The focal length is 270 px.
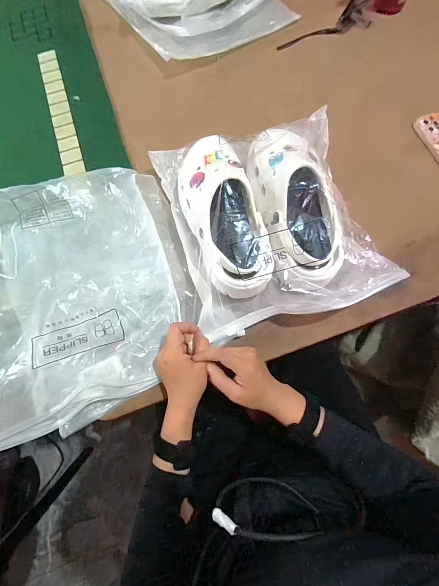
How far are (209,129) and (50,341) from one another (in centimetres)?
46.5

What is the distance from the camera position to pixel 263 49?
568 mm

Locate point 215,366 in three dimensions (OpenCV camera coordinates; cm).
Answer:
(-0.5, 9.7, 35.3)

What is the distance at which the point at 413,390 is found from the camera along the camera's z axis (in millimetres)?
597

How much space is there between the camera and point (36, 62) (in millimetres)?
558

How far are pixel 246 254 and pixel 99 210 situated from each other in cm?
26.2

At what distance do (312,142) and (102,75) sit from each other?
1.511 feet

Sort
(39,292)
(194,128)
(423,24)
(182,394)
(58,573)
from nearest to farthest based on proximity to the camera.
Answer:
1. (182,394)
2. (39,292)
3. (194,128)
4. (423,24)
5. (58,573)

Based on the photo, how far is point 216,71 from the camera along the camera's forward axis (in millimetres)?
554

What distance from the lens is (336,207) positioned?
0.364 metres

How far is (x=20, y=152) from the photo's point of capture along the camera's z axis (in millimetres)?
506

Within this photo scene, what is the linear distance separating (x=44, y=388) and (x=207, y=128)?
0.521 metres

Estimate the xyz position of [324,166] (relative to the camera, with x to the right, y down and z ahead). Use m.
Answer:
(0.165, -0.198, 0.422)

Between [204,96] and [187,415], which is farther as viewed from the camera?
[204,96]

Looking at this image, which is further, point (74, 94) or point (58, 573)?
point (58, 573)

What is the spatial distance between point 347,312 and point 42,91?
2.336 feet

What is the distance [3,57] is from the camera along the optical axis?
0.568 m

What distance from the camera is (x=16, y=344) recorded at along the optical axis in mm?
372

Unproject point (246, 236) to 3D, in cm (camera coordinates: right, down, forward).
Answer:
(3.6, -7.6, 35.9)

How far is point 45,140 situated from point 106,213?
0.735 feet

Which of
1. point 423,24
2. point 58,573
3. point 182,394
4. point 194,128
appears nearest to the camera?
point 182,394

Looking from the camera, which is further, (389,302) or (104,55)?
(104,55)

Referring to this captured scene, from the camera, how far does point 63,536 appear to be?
2.835 feet
